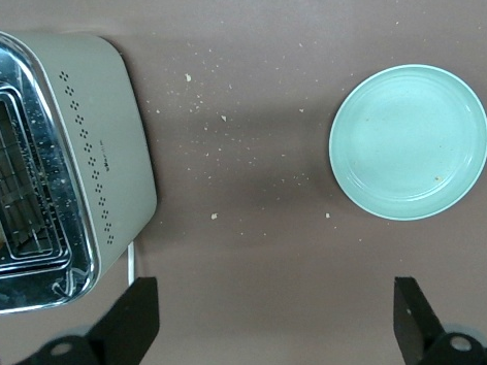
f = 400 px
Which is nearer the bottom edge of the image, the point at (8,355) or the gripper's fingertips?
The point at (8,355)

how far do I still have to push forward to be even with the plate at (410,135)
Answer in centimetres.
Around 34.7 centimetres

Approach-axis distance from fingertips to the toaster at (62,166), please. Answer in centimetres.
Around 16.5 centimetres

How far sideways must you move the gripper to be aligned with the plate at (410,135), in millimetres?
146 millimetres to the right

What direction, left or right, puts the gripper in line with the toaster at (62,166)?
Left

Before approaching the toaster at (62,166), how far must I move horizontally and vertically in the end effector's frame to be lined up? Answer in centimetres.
18.8 centimetres to the left; 2.1 centimetres up

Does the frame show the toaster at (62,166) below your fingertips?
No

